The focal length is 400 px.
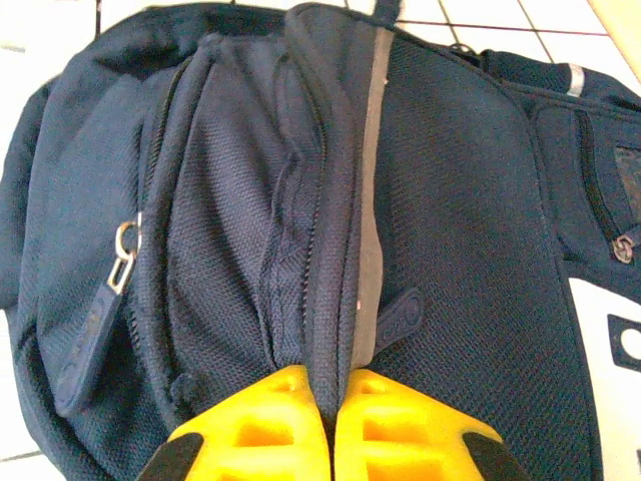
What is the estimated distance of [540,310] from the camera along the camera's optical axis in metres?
0.169

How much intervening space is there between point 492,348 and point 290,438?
0.339 feet

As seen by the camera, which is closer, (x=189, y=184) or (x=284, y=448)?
(x=284, y=448)

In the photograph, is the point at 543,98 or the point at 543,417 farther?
the point at 543,98

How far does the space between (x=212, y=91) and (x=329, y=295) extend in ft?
0.250

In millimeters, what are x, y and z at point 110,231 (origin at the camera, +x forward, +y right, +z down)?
(105, -56, -3)

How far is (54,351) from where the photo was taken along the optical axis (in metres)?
0.104

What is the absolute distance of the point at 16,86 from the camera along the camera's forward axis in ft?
0.797

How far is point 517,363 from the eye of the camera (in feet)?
0.494

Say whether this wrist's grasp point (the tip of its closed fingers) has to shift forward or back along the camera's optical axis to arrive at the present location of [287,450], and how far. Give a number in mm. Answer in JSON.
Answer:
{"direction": "back", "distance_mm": 34}

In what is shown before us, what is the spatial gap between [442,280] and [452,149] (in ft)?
0.222

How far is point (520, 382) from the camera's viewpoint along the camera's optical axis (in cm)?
14.7

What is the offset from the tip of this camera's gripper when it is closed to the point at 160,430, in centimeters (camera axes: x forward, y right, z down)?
(0.5, -4.2, 1.2)

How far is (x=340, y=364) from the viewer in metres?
0.077

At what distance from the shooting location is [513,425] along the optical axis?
0.138 meters

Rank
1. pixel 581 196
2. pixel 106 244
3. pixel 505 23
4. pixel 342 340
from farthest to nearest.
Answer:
pixel 505 23 > pixel 581 196 > pixel 106 244 > pixel 342 340

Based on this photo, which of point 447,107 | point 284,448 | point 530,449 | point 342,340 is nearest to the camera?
point 284,448

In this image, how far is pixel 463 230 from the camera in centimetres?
16.8

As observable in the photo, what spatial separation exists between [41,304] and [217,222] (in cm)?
5.5

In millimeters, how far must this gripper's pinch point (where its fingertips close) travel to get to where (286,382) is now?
16

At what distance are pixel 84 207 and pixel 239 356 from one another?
0.066 m

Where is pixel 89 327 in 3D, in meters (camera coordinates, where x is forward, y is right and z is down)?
(0.099, -0.058, 0.021)

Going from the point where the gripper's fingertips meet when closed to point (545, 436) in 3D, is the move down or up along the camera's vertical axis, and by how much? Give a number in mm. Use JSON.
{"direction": "down", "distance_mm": 35}

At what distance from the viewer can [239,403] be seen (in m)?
0.073

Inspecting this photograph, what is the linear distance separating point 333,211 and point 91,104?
106 millimetres

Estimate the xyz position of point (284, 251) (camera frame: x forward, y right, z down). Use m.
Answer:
(0.099, -0.009, 0.002)

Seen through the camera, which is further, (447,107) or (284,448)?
(447,107)
